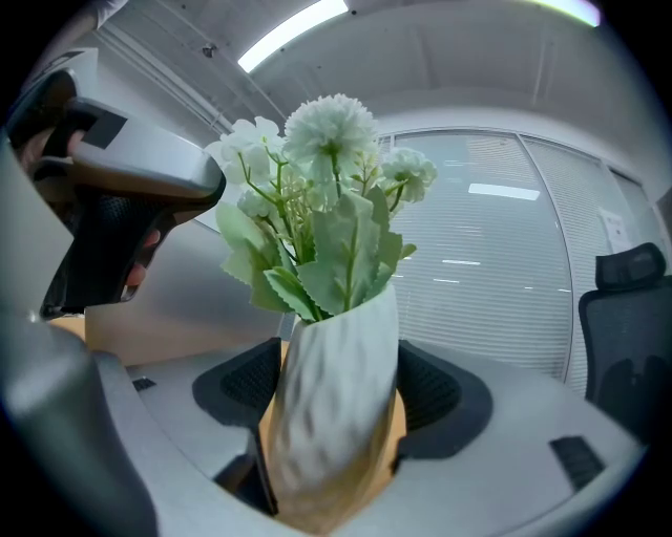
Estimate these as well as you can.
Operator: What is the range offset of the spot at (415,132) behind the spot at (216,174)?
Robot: Around 924 mm.
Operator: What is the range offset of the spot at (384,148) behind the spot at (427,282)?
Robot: Around 402 mm.
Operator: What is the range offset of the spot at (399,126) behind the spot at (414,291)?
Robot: Around 384 mm.
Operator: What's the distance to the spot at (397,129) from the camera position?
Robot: Around 1090 mm.
